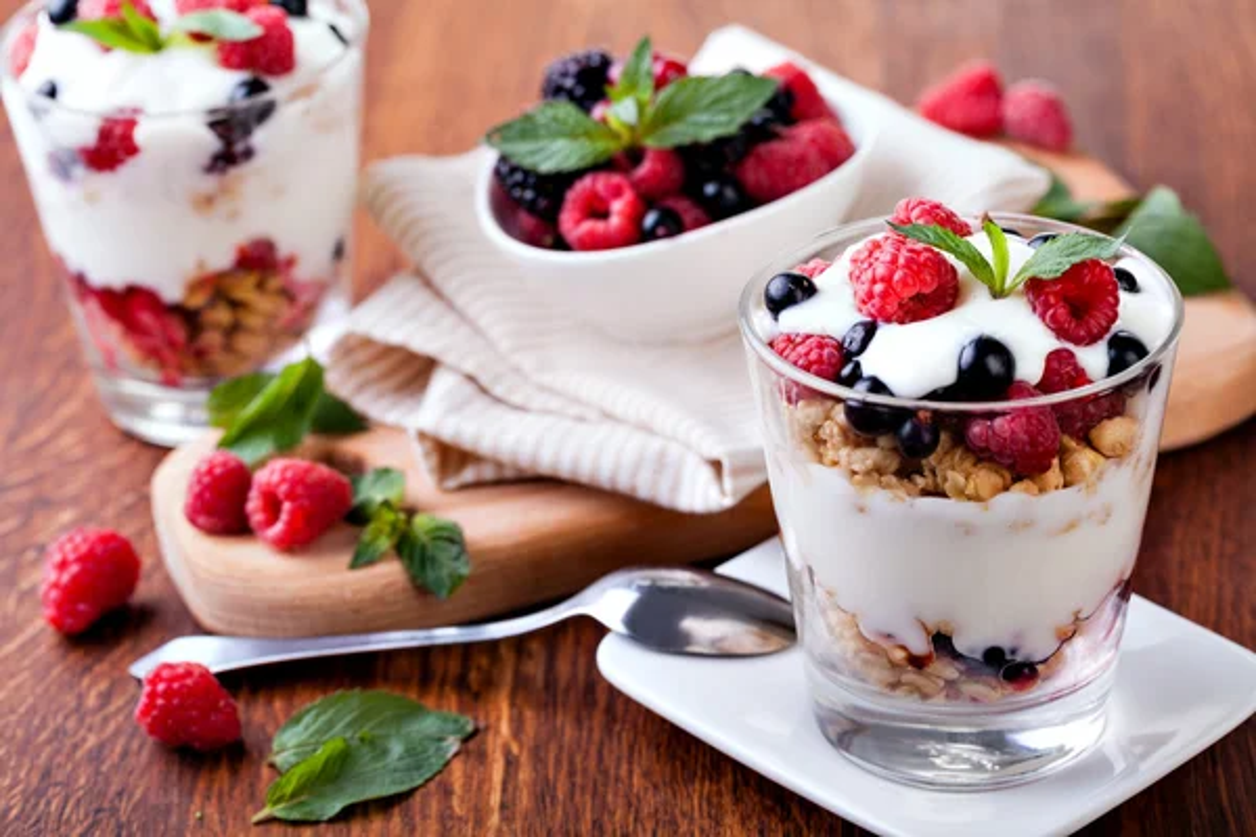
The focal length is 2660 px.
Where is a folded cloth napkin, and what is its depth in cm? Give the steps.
Location: (574, 373)
Endpoints: (354, 404), (1039, 172)
Apparent span = √((1039 − 354)² + (404 − 172)²) = 723 px
Actual span ≈ 17.3 cm
Depth = focal length × actual span / apparent span = 2660 × 17.3 / 723 = 63.6 cm
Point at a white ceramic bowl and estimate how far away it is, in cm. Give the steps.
Location: (681, 262)
Endpoints: (539, 296), (853, 199)
Apparent span = √((853 − 539)² + (296 − 199)²) = 329 px
Actual span ≈ 7.7 cm
Depth = focal length × actual span / apparent span = 2660 × 7.7 / 329 = 62.3 cm
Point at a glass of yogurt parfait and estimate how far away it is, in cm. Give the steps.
Location: (959, 480)
Endpoints: (959, 220), (959, 785)
Apparent span = 785 − 220 = 565 px
Actual span ≈ 10.4 cm
Depth = focal length × actual span / apparent span = 2660 × 10.4 / 565 = 49.0 cm
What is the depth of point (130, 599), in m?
0.600
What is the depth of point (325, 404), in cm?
63.9
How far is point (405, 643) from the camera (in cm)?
56.5
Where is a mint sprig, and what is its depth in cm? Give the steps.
Location: (633, 118)
Endpoints: (492, 147), (777, 84)
Apparent span = √((777 − 492)² + (147 − 84)²) = 292 px
Actual span ≈ 6.9 cm
Depth = focal length × actual span / apparent span = 2660 × 6.9 / 292 = 62.9 cm
